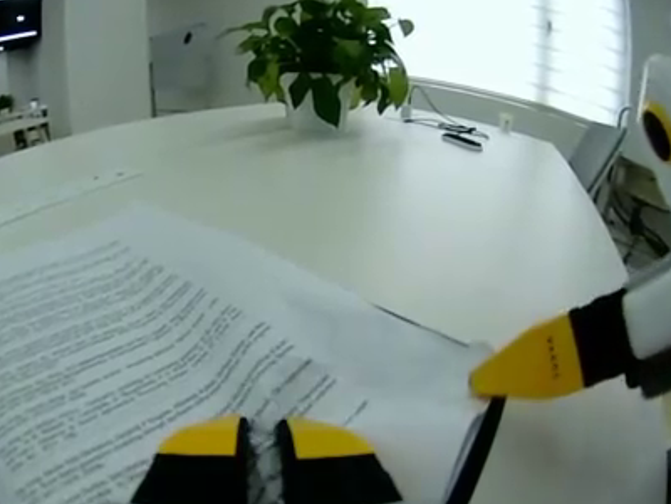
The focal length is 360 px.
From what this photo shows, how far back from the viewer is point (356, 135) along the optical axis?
2.396ft

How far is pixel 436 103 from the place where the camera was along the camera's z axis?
2044 mm

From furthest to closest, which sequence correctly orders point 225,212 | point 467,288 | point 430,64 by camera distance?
point 430,64, point 225,212, point 467,288

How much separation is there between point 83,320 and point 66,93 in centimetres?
266.7

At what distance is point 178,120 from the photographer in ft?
2.918

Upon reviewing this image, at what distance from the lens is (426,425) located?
0.388 feet

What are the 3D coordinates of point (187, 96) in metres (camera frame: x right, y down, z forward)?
(-1.362, -1.515, 2.942)

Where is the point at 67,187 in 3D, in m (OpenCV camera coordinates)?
(-0.336, -0.087, 0.351)

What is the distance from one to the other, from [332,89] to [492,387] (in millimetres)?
607

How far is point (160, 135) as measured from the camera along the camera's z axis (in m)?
0.667

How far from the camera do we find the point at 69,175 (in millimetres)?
401

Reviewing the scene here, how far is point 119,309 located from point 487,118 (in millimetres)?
2240

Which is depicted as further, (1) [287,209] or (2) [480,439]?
(1) [287,209]

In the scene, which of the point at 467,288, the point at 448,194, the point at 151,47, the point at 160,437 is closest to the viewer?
the point at 160,437

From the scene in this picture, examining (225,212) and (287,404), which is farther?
(225,212)

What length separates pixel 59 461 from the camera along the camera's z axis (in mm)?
79

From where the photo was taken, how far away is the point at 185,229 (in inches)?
9.91

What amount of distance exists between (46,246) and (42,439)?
0.184m

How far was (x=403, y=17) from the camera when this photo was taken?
1932 mm

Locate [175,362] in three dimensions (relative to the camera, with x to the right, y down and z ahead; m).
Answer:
(-0.067, 0.047, 0.134)

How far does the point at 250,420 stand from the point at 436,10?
2.436 meters

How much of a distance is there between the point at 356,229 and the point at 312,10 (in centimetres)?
56.1

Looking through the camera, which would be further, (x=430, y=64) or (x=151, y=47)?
(x=151, y=47)
